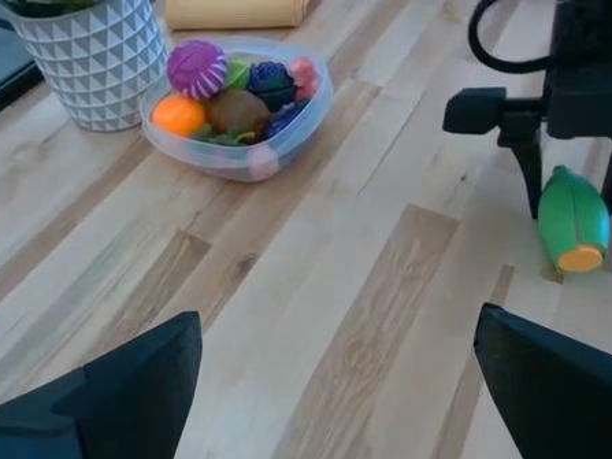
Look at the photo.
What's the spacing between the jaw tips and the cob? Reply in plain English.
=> It's 11.4 inches.
